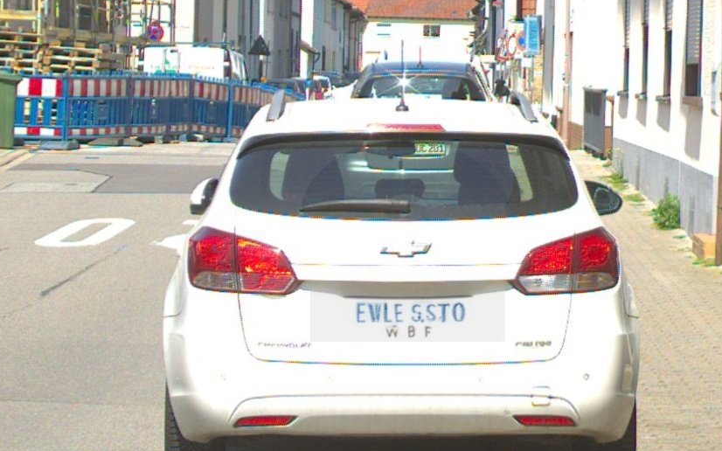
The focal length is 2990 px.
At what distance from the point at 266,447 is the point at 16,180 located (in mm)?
25042

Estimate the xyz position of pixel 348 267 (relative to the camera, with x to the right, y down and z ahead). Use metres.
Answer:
(-0.04, 0.14, 10.51)

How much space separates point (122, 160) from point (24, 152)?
5.35 feet

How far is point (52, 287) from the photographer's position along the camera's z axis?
68.3 feet

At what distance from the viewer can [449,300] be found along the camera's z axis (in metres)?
10.6

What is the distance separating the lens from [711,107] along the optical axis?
28.2 meters

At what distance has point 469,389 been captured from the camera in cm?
1041

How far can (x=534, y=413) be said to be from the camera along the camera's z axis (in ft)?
34.4

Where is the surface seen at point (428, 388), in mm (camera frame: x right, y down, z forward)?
(235, 561, 10400)

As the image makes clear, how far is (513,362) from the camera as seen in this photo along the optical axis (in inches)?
416

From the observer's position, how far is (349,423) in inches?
413

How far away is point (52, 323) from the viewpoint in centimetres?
1798

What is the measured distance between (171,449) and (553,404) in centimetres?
272

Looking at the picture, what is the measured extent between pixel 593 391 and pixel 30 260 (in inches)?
529

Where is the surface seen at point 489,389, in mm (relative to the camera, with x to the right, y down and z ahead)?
(448, 565, 10399)

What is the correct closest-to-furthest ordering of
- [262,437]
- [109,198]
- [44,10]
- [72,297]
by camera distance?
1. [262,437]
2. [72,297]
3. [109,198]
4. [44,10]

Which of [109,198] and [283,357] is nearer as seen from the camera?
[283,357]

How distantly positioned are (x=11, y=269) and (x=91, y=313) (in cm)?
386

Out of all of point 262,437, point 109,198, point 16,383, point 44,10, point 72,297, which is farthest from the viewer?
point 44,10

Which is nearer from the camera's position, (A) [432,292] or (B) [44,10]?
(A) [432,292]

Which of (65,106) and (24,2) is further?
(24,2)

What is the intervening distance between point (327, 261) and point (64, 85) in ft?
107

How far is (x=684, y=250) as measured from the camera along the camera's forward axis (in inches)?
1014
